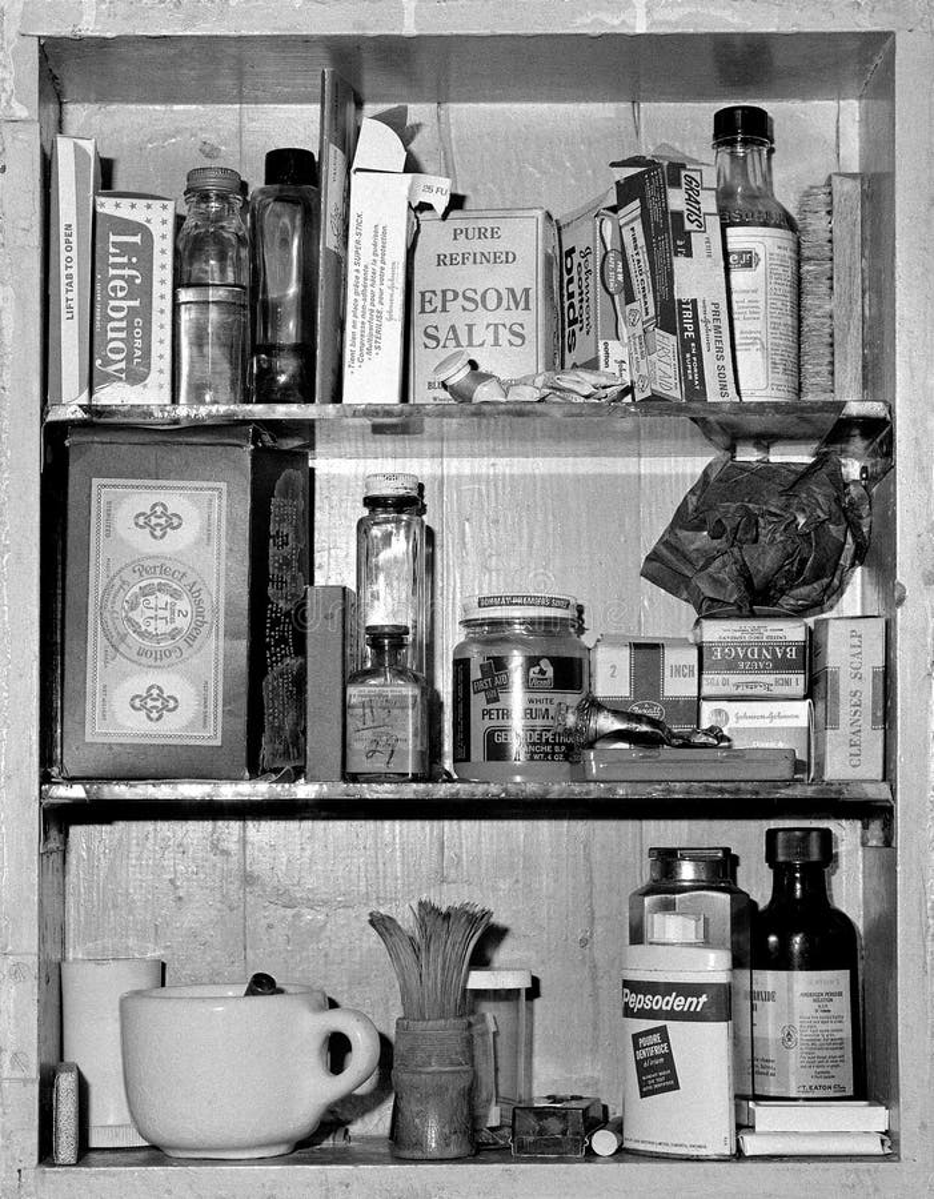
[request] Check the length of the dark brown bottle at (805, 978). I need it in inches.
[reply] 5.0 inches
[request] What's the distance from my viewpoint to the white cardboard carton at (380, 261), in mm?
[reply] 1165 millimeters
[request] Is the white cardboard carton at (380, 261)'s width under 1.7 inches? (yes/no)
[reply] yes
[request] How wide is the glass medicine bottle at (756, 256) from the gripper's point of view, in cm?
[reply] 3.4 centimeters
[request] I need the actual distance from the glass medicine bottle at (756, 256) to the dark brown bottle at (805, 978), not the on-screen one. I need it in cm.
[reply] 34.6 centimeters
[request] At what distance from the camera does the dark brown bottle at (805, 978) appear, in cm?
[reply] 114.4 centimeters
